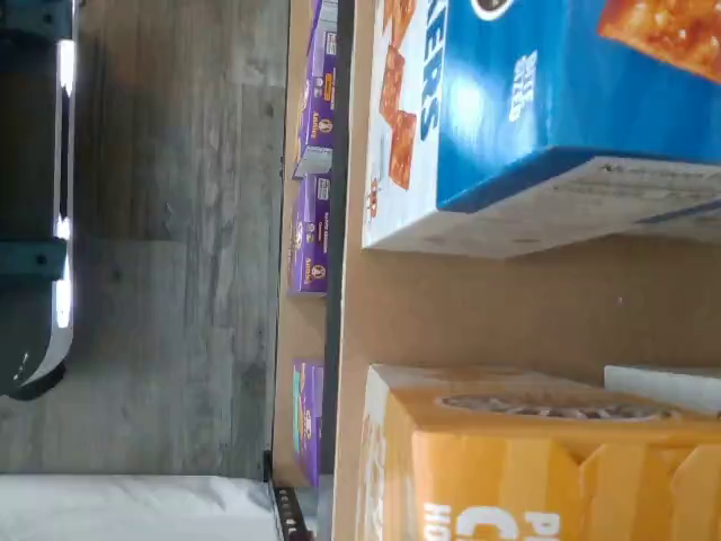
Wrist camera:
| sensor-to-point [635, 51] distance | 12.7 centimetres |
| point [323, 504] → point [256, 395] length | 69.6 centimetres |
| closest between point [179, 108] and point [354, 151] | Point [354, 151] |
